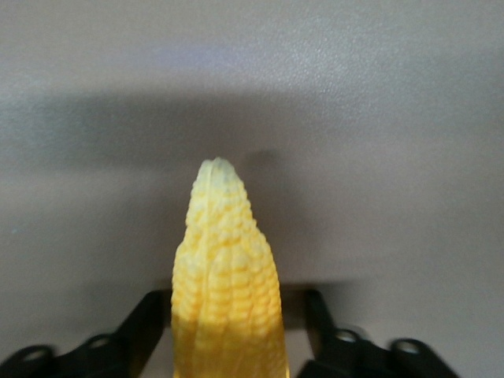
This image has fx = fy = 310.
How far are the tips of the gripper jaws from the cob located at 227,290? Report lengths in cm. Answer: About 6.7 centimetres straight-line.
